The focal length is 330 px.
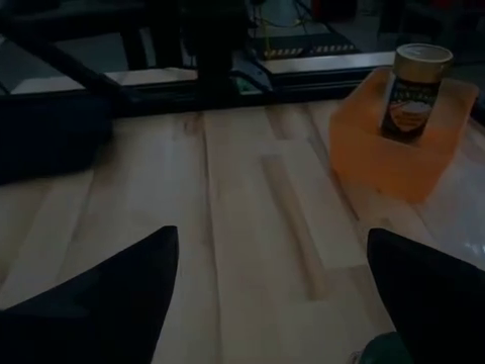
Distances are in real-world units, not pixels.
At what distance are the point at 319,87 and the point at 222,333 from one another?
1.330 feet

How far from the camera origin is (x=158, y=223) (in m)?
0.332

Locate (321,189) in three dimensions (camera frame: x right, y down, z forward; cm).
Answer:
(8.8, 0.8, 36.4)

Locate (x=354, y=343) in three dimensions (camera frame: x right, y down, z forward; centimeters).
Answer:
(8.1, 11.7, 23.6)

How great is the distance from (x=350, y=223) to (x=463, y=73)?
2895mm

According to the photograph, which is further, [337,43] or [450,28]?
[337,43]

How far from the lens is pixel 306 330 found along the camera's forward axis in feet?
0.802

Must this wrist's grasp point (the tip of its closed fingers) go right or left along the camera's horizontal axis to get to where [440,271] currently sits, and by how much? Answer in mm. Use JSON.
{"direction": "right", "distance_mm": 32}

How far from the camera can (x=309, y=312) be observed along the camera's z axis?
0.838ft

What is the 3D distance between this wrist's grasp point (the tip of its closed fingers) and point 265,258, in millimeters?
193

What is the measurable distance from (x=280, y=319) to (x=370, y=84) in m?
0.327

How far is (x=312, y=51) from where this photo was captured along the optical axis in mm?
3000

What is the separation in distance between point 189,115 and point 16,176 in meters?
0.235

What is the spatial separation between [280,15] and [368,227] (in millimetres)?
4163

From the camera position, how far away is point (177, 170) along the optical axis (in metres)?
0.397

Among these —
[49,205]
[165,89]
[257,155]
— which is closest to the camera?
[49,205]

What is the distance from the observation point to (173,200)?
1.170 ft

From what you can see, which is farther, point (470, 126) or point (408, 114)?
point (470, 126)

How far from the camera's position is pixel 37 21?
28.25 inches

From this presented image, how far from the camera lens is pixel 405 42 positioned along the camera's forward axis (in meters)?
2.955

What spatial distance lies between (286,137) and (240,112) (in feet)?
0.312

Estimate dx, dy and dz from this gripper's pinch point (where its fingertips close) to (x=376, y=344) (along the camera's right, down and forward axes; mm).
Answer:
(43, 48, 25)

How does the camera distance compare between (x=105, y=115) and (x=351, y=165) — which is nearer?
(x=351, y=165)

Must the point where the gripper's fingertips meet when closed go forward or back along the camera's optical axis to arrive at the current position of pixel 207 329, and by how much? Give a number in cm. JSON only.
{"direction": "forward", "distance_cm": 13.9}

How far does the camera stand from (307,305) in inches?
10.21

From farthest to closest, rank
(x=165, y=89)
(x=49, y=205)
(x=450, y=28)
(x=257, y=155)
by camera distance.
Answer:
(x=450, y=28), (x=165, y=89), (x=257, y=155), (x=49, y=205)

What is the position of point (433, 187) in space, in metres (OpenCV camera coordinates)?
(0.191, 0.006, 0.326)
